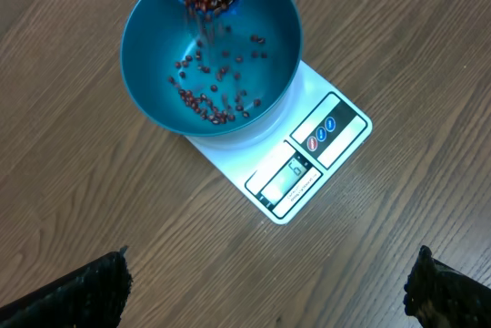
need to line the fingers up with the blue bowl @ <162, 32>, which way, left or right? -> Left.
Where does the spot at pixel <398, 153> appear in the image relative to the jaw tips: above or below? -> Above.
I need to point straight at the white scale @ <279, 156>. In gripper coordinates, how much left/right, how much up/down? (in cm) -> 0.6 cm to the right; 6.1 cm down.
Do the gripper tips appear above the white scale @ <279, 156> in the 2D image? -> No.
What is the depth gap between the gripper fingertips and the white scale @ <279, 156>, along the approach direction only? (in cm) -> 22.2 cm.
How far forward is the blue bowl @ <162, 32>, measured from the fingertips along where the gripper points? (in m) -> 0.264 m.
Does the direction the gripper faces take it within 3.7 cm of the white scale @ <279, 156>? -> No.
